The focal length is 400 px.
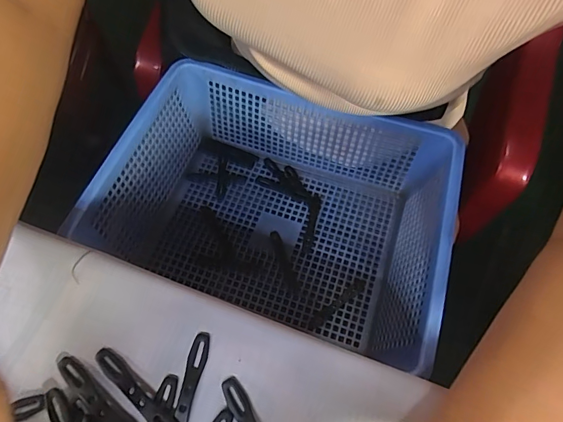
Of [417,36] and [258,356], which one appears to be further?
[258,356]

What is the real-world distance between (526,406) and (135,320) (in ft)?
0.66

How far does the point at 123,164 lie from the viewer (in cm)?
36.4

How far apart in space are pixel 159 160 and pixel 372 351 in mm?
284

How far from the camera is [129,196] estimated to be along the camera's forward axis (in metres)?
0.38

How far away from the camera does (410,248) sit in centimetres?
38.8

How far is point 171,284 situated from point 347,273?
21.9 centimetres

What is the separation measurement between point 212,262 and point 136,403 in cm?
20.7

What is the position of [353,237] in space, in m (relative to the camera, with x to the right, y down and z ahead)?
(0.078, 0.028, 0.436)

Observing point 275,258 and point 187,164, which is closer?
point 275,258

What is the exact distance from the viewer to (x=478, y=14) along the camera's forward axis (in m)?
0.19

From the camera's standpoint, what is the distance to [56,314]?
9.36 inches

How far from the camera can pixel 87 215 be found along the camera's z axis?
33.2 centimetres

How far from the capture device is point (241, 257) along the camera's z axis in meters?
0.42

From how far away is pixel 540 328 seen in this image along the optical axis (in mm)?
195

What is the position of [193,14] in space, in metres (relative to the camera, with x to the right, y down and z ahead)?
(-0.087, -0.192, 0.391)

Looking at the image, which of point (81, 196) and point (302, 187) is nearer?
point (81, 196)

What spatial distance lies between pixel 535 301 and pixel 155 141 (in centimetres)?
34.7

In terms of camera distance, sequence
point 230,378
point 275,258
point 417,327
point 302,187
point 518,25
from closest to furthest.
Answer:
1. point 518,25
2. point 230,378
3. point 417,327
4. point 275,258
5. point 302,187

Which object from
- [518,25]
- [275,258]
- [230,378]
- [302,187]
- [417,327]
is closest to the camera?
[518,25]

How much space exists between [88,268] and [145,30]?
0.36m

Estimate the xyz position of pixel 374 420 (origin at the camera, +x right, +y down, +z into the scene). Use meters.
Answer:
(0.052, 0.116, 0.221)

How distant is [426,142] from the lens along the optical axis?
15.37 inches
